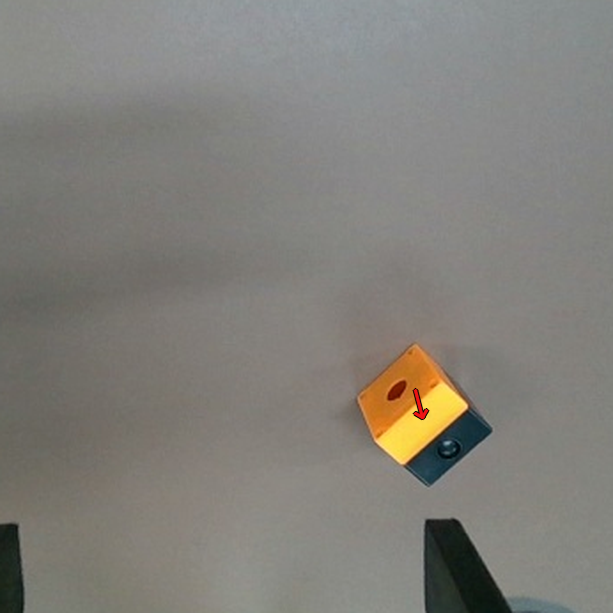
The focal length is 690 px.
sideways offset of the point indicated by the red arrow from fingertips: 0.13 m to the right
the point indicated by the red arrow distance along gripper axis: 0.36 m
